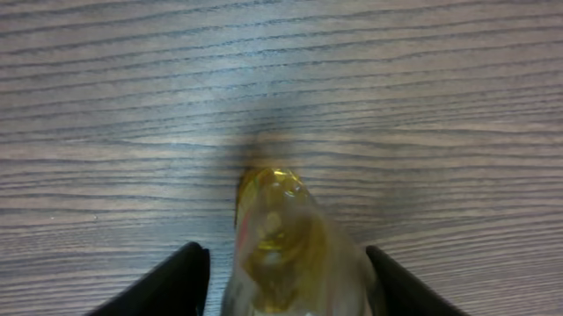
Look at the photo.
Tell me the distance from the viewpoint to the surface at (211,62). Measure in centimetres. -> Roughly 18 cm.
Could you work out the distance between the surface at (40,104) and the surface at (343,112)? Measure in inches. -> Roughly 7 in.
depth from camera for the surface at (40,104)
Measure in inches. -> Roughly 7 in.
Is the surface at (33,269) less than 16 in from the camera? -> Yes.
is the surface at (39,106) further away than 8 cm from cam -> Yes.
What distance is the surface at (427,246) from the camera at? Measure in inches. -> Roughly 9 in.
